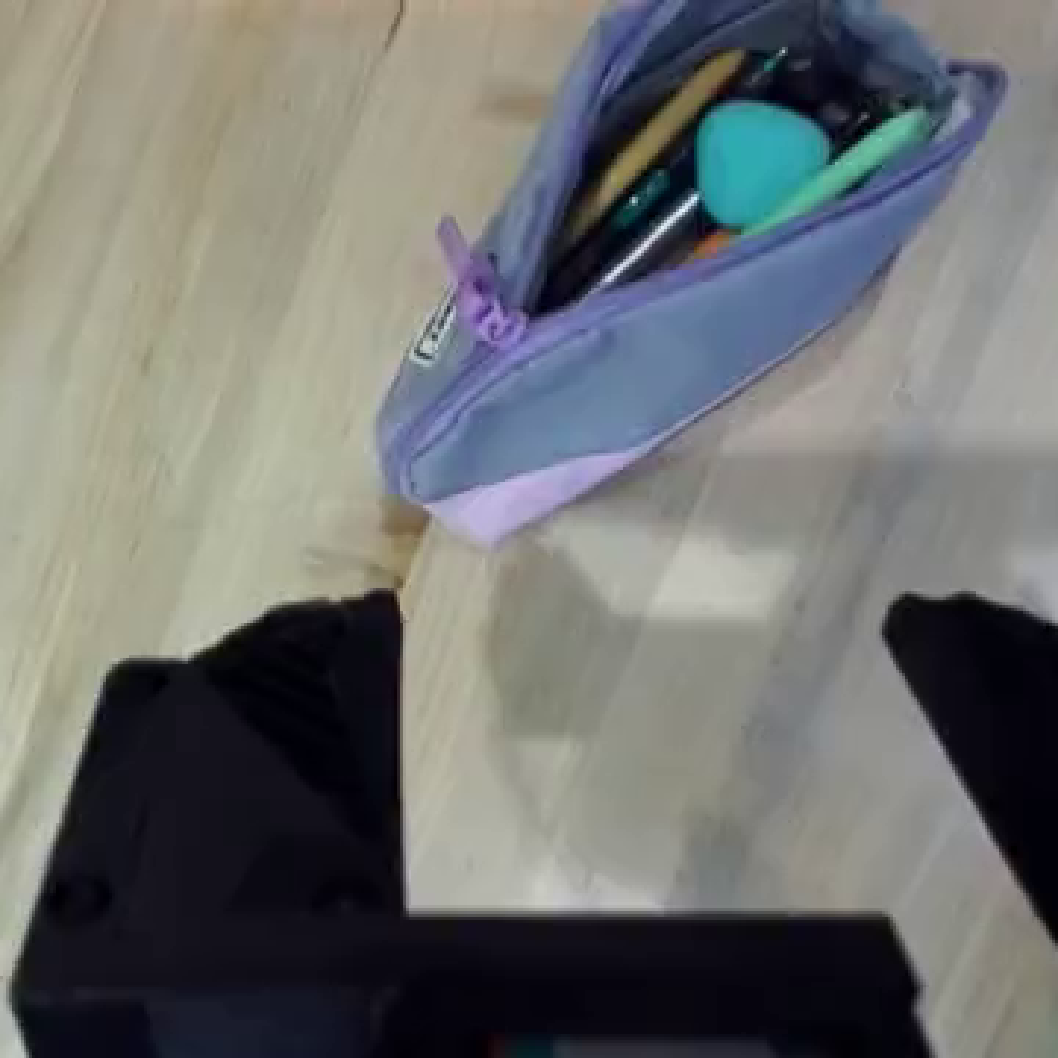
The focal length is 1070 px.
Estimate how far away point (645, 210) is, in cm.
36.5
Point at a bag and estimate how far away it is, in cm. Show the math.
Location: (533, 401)
Edges: (532, 156), (790, 351)
Size in the image = sqrt((790 - 532)**2 + (351 - 156)**2) = 323 px
Physical size ~ 10.0 cm
Depth = focal length * physical size / size in the image = 1070 * 10.0 / 323 = 33.1 cm
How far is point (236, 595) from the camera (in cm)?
44.7
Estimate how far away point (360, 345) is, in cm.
43.2
